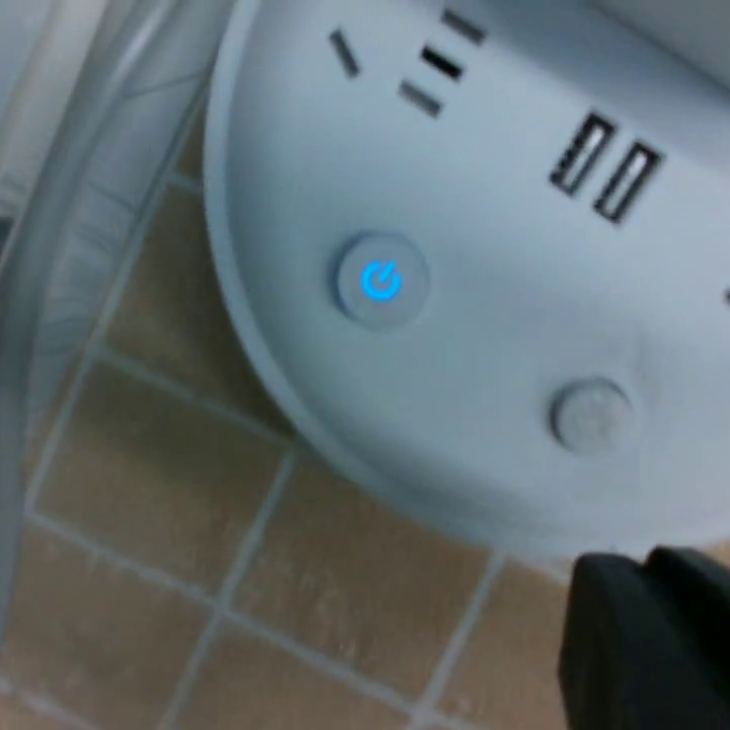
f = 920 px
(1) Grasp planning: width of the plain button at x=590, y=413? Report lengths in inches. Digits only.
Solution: 0.5
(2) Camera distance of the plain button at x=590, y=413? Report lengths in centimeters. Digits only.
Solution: 15.3
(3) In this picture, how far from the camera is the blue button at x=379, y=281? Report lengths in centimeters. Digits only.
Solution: 15.2
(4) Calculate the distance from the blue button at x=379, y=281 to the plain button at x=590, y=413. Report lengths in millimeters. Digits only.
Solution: 41
